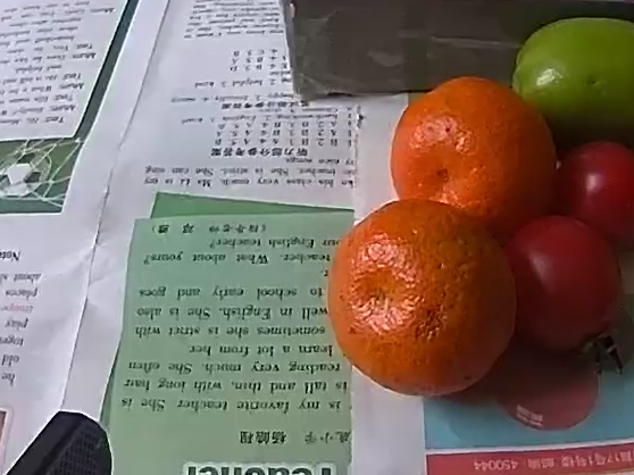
**If the green fruit at (x=597, y=78) were exchanged with the orange at (x=420, y=284), would the green fruit at (x=597, y=78) have to travel rightward in the camera's view?
(A) no
(B) yes**
(A)

**If a gradient fades the image to black at its top edge, which of the orange at (x=420, y=284) or the green fruit at (x=597, y=78) would be dimmed more?
(A) the orange
(B) the green fruit**
(B)

**To get the green fruit at (x=597, y=78) centred in the shot as soon as possible, should the camera turn left or right?
(A) left
(B) right**
(B)

**Which way must the camera pan, right or left, for the orange at (x=420, y=284) to leave the frame without ever passing the middle?
(A) left
(B) right**
(A)

